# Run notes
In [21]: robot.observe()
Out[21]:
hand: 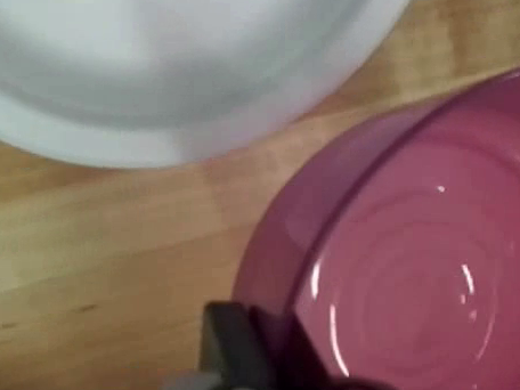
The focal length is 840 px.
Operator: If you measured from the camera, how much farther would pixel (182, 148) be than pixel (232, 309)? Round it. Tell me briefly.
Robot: Estimated 6 cm.
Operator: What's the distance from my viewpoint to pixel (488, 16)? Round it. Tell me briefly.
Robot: The depth is 26 cm.
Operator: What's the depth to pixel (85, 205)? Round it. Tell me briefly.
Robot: 24 cm or so.
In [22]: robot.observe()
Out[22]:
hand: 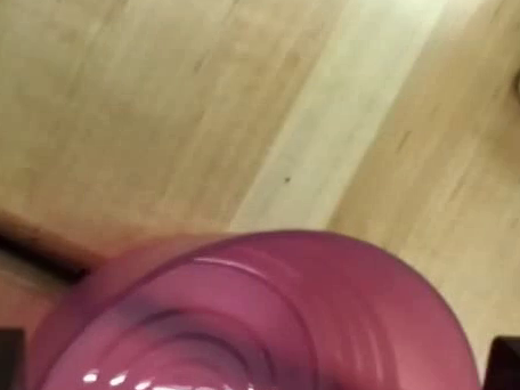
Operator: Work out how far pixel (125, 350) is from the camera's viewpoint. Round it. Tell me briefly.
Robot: Roughly 21 cm.
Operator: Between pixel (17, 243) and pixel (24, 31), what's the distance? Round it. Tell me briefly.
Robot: The distance is about 5 cm.
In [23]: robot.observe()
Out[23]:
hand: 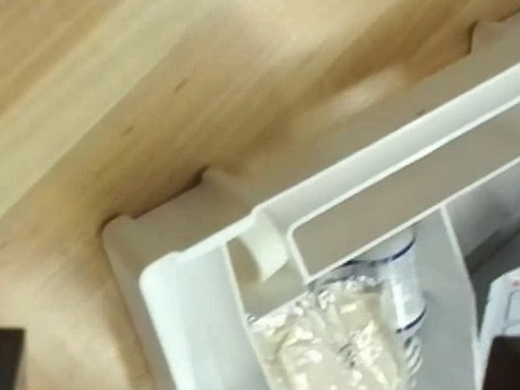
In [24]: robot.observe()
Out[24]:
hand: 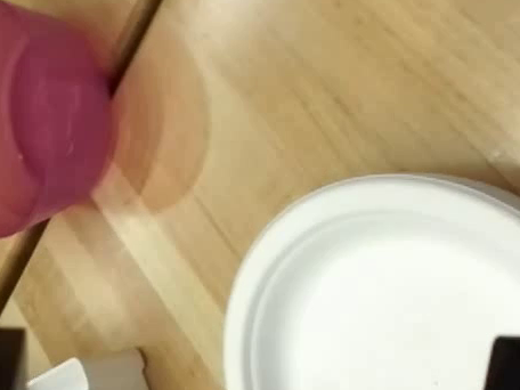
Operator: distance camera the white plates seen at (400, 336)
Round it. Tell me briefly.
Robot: 31 cm.
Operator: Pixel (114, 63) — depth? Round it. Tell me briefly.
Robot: It's 41 cm away.
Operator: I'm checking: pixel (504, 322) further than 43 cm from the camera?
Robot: no
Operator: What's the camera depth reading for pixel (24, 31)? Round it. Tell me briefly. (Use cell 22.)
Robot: About 19 cm from the camera.
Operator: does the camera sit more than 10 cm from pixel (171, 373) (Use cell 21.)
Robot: yes
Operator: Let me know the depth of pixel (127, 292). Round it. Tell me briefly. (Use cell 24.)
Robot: Roughly 42 cm.
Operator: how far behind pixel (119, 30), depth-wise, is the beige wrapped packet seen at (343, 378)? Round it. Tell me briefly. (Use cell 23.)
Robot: About 7 cm further away.
